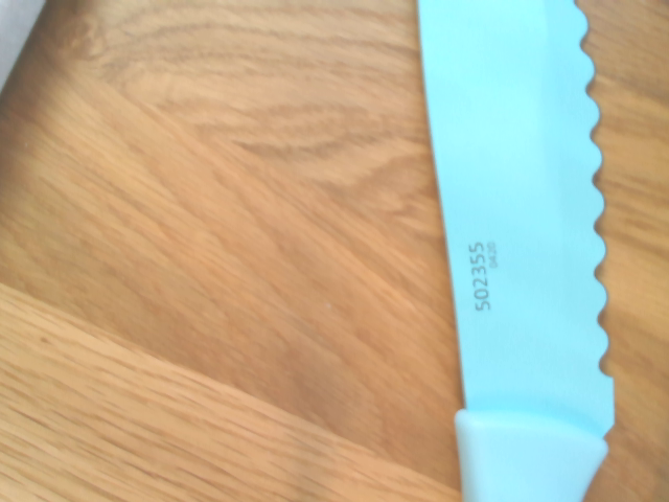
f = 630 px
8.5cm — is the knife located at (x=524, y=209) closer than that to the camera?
nope
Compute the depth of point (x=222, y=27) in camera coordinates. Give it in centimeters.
13.9cm
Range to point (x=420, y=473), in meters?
0.143m
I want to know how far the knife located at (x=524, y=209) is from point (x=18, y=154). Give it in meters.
0.110m
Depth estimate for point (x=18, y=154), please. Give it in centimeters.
13.9cm
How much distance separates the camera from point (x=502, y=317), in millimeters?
138mm
